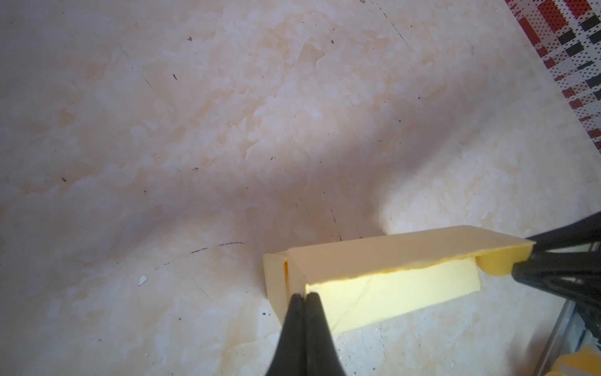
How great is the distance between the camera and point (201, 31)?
23.9cm

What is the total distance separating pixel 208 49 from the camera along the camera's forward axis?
238mm

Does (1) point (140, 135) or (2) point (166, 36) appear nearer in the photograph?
(1) point (140, 135)

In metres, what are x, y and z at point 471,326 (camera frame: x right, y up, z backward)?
(0.214, -0.171, -0.273)

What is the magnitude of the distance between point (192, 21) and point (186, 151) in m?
0.144

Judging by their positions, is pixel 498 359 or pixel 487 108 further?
pixel 487 108

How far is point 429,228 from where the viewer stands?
0.283 m

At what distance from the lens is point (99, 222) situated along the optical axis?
0.180 m

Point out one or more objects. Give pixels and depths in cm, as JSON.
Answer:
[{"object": "small white scrap", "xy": [141, 279], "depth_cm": 18.1}]

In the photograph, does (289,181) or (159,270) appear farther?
(289,181)

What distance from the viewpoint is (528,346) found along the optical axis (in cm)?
29.6

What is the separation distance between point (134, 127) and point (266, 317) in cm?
21.2

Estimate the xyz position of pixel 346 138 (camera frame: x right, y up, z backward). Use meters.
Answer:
(0.052, 0.056, -0.271)

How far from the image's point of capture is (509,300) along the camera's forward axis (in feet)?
0.988

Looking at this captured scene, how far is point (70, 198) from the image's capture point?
0.581ft

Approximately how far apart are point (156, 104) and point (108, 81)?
4.5 cm

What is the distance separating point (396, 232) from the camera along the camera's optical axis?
26.7 centimetres

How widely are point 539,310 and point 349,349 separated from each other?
318 mm
